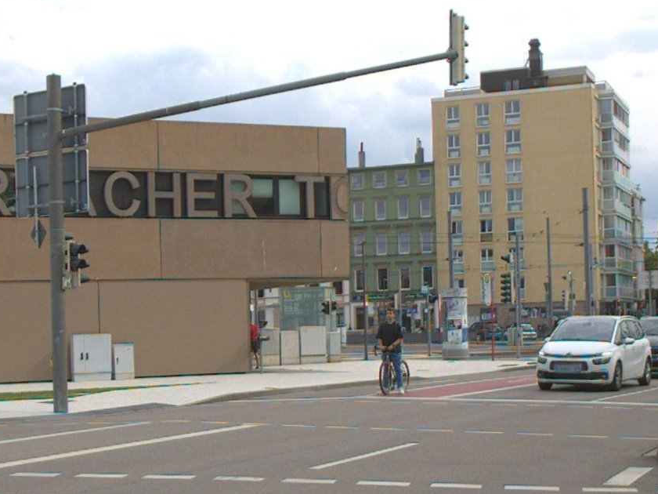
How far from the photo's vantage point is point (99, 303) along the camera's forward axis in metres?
37.7

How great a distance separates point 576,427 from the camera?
58.8 ft

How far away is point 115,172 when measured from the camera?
125 ft

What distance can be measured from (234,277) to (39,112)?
15.1m

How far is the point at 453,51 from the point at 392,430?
6.62m

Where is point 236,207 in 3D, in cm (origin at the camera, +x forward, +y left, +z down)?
(4004, 295, -118)

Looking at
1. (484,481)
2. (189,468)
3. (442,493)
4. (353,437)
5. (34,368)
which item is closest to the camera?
(442,493)

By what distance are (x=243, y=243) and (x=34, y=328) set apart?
710cm

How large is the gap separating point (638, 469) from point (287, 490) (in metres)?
3.95

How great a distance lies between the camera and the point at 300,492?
1114cm

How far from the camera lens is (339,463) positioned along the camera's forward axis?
1363 centimetres

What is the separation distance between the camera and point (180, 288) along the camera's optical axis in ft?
127

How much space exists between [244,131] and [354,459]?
26.8 m

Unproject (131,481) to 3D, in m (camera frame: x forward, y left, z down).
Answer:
(11.94, 1.88, 2.14)

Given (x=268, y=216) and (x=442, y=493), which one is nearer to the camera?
(x=442, y=493)

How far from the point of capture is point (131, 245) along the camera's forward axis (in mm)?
38201

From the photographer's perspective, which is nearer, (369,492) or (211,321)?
(369,492)

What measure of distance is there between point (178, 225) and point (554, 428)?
74.4ft

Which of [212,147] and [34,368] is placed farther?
[212,147]

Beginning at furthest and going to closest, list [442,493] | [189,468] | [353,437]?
1. [353,437]
2. [189,468]
3. [442,493]

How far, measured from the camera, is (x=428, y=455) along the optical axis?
14444mm

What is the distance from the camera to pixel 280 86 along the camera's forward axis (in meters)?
22.3

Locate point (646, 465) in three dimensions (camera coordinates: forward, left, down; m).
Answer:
(13.33, -3.33, 2.18)
